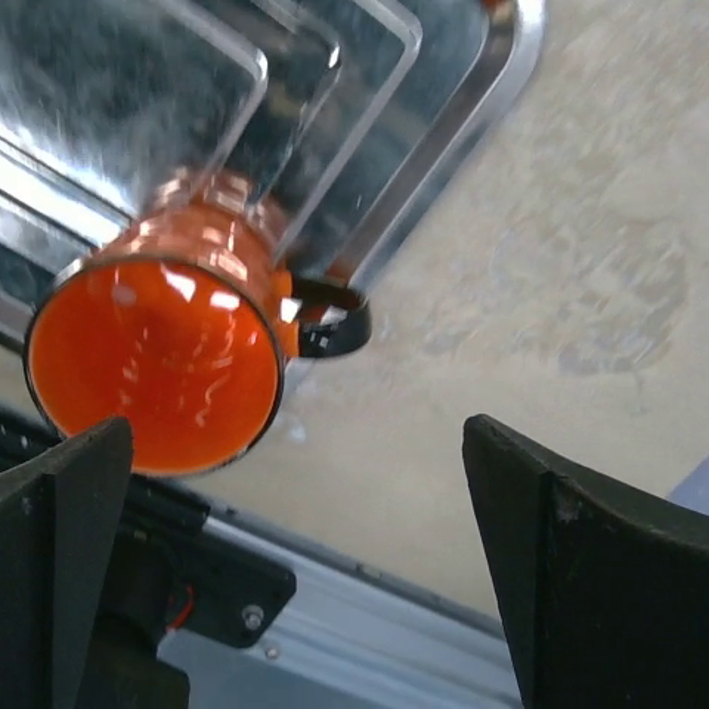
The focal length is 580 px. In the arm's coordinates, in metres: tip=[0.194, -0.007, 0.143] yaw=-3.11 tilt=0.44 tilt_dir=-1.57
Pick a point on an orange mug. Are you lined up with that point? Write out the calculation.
Orange mug: pixel (170, 331)
Going straight down, the gripper lands at: (295, 330)
Gap right in the image ≈ -0.059 m
Gap up in the image ≈ -0.025 m
Image right, in the arm's axes = (cos(yaw), sin(yaw)) = (cos(-3.11), sin(-3.11)) = (-1.000, -0.032)
Image up, in the arm's axes = (-sin(yaw), cos(yaw)) = (0.032, -1.000)
Move = gap right × image right + gap up × image up = -0.059 × (-1.000, -0.032) + (-0.025) × (0.032, -1.000) = (0.058, 0.027) m
Target = tip + move = (0.194, -0.007) + (0.058, 0.027) = (0.252, 0.020) m
Distance to move = √(0.058² + 0.027²) = 0.064 m
Lined up (within 0.02 m)? 0.064 ≥ 0.02, so no
